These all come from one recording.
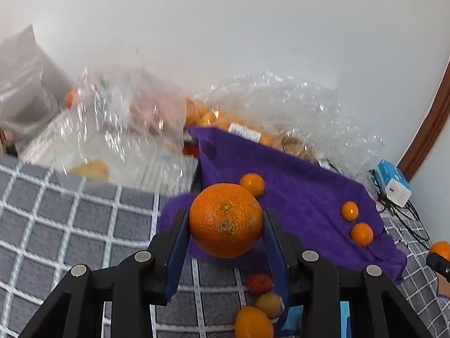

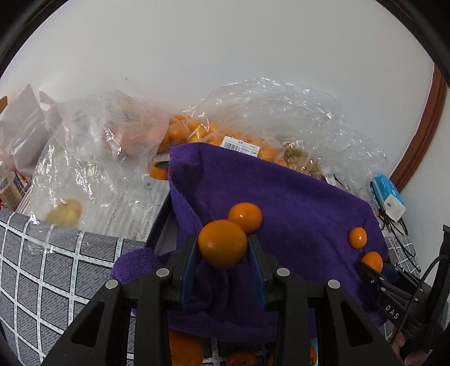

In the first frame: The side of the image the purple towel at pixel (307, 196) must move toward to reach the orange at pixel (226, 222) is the left.
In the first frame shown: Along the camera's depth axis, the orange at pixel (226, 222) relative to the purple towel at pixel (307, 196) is closer.
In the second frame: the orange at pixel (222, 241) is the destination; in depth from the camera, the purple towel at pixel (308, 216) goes closer
